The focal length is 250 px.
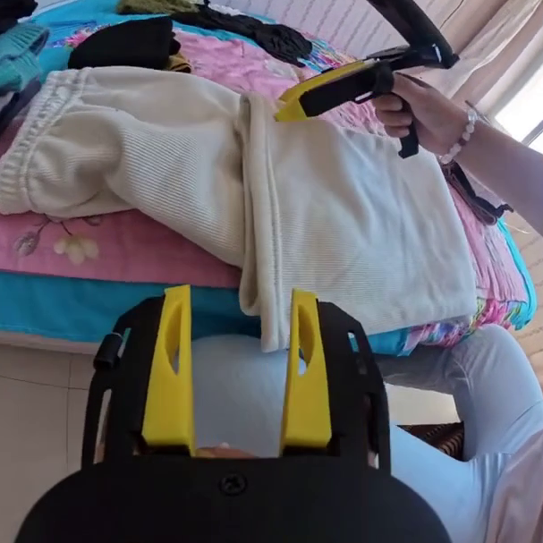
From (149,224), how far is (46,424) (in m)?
0.798

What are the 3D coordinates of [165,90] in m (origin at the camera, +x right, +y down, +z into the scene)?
(-0.121, -0.222, 0.244)

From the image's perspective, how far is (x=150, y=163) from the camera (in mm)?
182

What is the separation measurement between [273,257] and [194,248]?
9.0cm

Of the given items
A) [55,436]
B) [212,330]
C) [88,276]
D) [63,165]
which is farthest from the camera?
[55,436]

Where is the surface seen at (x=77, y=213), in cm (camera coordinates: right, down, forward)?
(-19.0, -6.1, 20.0)

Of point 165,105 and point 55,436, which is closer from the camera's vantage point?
point 165,105

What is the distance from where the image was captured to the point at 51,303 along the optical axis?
0.206 m

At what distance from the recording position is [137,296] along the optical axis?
9.56 inches

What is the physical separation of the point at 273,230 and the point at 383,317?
0.655 ft

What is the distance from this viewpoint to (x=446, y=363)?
0.632 metres

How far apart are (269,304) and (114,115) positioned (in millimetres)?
219

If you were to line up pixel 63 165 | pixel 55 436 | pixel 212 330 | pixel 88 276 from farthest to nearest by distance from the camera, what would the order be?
pixel 55 436
pixel 212 330
pixel 88 276
pixel 63 165

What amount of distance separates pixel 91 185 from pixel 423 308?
1.552 ft

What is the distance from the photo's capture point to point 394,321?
33.8 centimetres

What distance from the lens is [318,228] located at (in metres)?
0.276

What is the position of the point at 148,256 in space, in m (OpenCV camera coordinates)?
(-0.127, -0.017, 0.241)

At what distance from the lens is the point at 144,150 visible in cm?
17.7

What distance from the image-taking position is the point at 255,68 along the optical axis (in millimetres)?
575

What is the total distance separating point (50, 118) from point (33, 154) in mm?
58

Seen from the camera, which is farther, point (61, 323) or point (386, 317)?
point (386, 317)

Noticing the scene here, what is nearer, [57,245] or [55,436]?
[57,245]

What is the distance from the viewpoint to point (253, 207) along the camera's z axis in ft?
0.804
